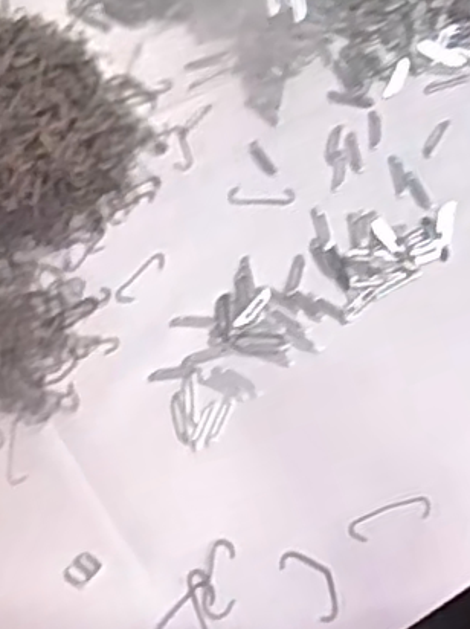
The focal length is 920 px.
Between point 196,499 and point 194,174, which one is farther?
point 194,174

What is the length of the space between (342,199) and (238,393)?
6.32 inches

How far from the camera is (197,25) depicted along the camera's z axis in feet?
2.379

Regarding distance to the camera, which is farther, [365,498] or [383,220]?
[383,220]

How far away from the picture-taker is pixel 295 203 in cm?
63.5

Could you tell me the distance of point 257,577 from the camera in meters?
0.506

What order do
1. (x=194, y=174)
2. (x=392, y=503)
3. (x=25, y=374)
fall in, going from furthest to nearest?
(x=194, y=174)
(x=25, y=374)
(x=392, y=503)

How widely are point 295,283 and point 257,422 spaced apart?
3.95 inches

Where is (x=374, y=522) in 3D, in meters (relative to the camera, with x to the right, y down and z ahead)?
(0.080, 0.120, 0.519)

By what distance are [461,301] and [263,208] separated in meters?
0.149

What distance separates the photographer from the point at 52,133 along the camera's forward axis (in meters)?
0.592

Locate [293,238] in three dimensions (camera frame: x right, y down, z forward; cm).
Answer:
(4.0, -5.0, 62.0)

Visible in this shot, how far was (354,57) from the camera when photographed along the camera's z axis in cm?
69.5

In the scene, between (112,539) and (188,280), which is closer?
(112,539)

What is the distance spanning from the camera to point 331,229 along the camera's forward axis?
0.622 meters

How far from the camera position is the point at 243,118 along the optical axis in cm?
67.6

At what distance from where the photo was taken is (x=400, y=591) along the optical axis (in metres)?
0.497

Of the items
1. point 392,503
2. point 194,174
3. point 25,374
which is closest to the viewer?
point 392,503

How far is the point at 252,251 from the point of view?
61.7 centimetres

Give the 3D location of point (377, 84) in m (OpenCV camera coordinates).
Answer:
(0.104, -0.166, 0.682)

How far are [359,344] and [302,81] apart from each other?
0.218 meters

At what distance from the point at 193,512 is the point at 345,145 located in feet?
0.934

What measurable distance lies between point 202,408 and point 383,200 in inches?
7.62
